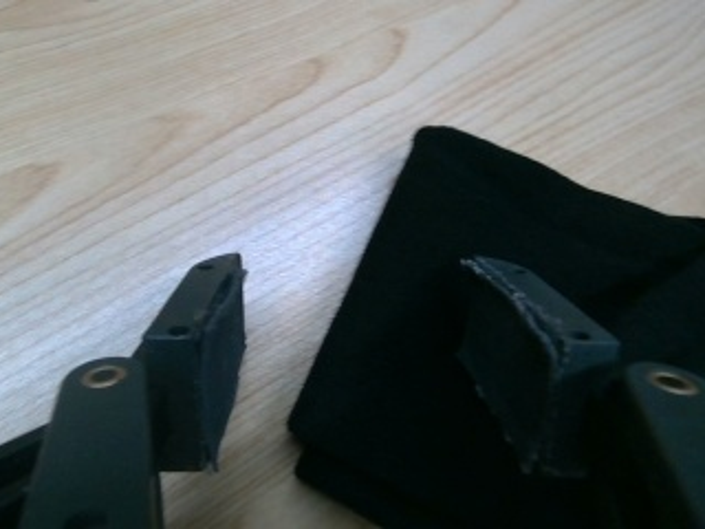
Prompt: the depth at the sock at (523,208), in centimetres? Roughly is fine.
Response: about 12 cm

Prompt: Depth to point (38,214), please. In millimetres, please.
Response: about 107 mm

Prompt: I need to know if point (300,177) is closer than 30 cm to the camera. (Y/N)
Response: Y

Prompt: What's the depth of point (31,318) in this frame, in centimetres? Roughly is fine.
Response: about 10 cm

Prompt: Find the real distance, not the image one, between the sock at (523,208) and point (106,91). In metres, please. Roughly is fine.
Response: about 0.12 m

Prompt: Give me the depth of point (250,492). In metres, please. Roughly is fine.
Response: about 0.09 m

